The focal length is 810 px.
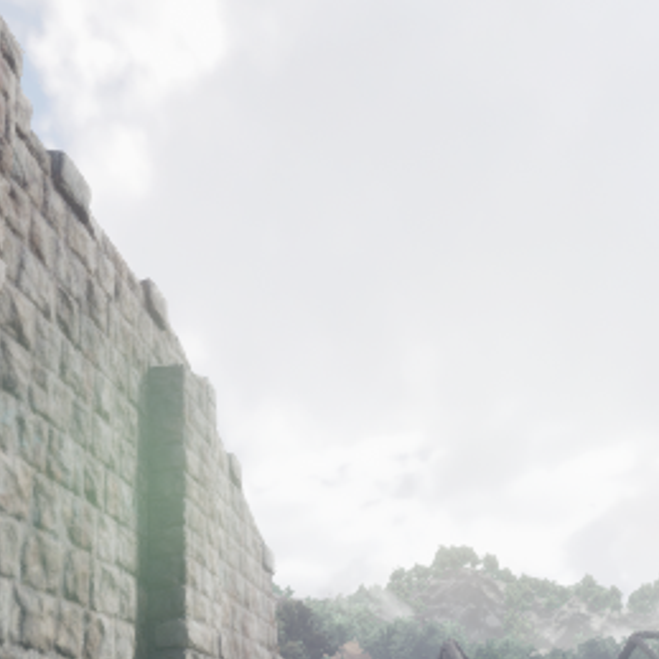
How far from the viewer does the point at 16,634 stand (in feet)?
21.1

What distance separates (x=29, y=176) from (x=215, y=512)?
4515 millimetres

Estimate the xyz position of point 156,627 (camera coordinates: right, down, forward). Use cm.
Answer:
(-174, 318, 875)

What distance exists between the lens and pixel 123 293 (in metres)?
9.90

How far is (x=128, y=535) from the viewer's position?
28.7ft

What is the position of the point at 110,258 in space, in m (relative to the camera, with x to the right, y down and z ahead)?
(-2.25, -0.68, 9.71)

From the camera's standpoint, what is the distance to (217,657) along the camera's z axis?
31.3ft

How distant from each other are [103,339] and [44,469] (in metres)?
2.05

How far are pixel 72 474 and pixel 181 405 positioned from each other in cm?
239

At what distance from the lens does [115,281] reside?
9.74 metres

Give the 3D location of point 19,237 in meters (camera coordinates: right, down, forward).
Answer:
(-2.48, -0.69, 7.65)

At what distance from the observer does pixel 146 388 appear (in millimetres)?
10084

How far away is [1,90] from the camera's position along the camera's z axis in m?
7.05

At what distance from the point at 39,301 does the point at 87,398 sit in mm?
1102

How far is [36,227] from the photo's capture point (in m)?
8.03

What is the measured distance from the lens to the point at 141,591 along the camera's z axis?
28.8 feet
